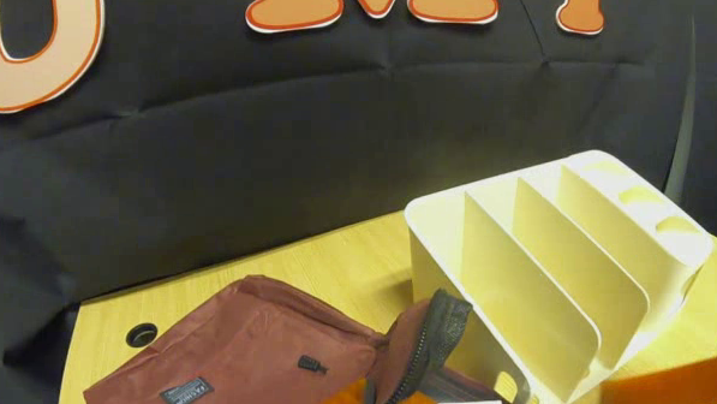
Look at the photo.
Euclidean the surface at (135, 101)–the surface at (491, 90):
56.1 cm
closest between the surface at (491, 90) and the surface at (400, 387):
The surface at (400, 387)
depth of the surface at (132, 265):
56.1 cm
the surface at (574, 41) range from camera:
60.9 cm
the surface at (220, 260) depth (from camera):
62.4 cm
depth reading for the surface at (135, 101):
43.4 cm
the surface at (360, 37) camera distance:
49.9 cm
